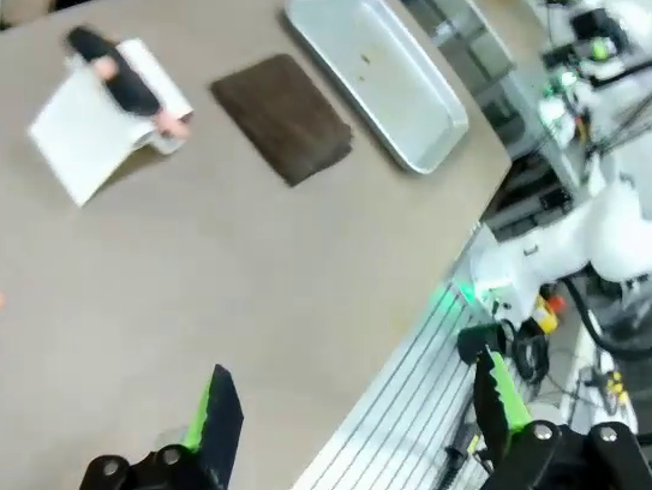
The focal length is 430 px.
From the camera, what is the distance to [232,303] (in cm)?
43.8

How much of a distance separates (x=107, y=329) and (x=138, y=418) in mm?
84

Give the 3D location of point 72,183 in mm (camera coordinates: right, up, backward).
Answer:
(-242, 61, -365)

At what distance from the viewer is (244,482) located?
0.376 m

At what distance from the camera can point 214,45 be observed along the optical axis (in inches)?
21.17

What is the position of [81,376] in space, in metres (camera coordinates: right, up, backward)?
(-0.214, -0.112, -0.324)

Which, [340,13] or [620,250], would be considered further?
[340,13]

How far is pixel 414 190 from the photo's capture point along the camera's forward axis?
690 mm

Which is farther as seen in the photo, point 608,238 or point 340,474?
point 608,238

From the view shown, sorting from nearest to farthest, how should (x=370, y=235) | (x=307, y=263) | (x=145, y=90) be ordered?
1. (x=145, y=90)
2. (x=307, y=263)
3. (x=370, y=235)

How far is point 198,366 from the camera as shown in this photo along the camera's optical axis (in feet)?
1.290

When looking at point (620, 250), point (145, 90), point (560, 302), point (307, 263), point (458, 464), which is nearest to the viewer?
point (145, 90)

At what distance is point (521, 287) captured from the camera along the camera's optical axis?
34.67 inches

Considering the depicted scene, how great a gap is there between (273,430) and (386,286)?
25.3 cm

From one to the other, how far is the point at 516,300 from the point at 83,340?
854 mm

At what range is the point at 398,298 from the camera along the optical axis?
0.586 metres

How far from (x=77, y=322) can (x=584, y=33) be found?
2.402 ft

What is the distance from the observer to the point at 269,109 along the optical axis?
1.780ft

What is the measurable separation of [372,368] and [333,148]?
29.9cm

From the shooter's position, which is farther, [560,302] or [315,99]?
[560,302]

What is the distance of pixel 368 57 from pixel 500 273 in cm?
52.9

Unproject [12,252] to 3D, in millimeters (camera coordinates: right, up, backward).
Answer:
(-280, -4, -318)

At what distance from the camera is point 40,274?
32.8 cm
